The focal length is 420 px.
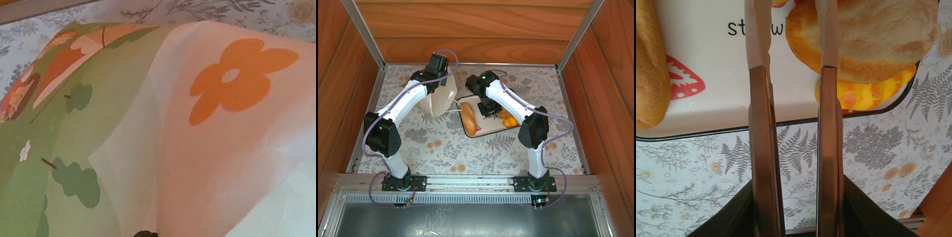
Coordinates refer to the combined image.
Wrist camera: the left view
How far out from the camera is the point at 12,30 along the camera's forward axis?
0.44 meters

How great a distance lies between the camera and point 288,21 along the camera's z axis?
0.36 m

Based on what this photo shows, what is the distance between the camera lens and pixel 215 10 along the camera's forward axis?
385 mm

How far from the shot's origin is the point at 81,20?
421 millimetres

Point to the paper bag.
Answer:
(131, 129)

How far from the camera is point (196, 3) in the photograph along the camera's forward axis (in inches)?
15.45

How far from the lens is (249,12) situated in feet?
1.23
